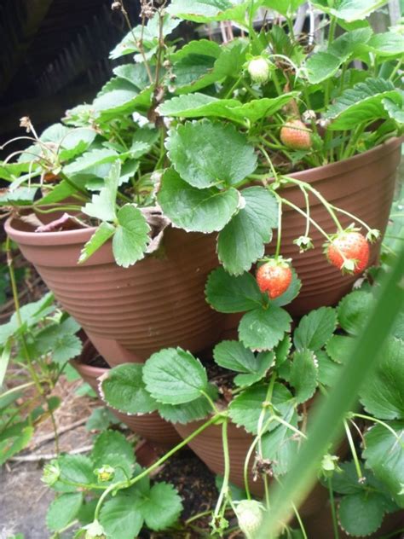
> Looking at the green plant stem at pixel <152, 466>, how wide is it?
The span of the green plant stem at pixel <152, 466> from edge to edge is 0.3 centimetres.
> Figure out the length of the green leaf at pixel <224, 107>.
The longest visible dimension of the green leaf at pixel <224, 107> is 9.7 centimetres.
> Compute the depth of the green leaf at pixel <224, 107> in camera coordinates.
The green leaf at pixel <224, 107> has a depth from the camera of 54.4 centimetres.
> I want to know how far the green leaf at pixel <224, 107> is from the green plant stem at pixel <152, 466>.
From the green leaf at pixel <224, 107> to the green plant stem at pixel <152, 466> it is 27.2 centimetres.
